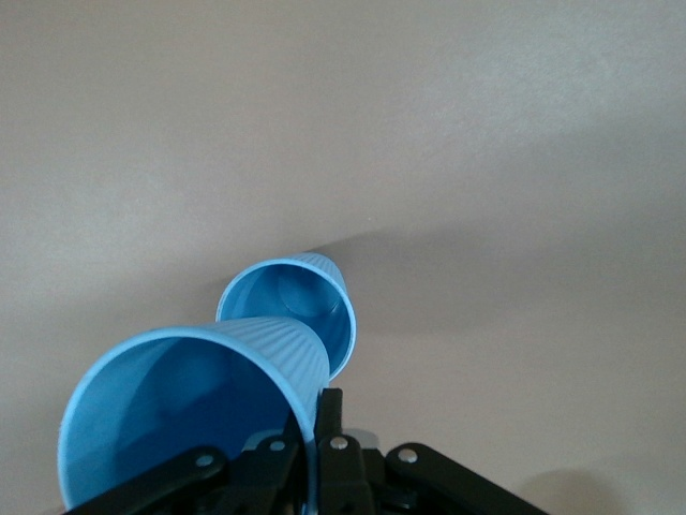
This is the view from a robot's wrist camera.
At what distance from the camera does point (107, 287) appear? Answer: 35.5 cm.
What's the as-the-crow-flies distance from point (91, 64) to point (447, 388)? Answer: 38.7 cm.
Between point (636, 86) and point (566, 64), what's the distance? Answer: 5.3 cm.
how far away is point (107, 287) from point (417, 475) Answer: 33.9 cm.
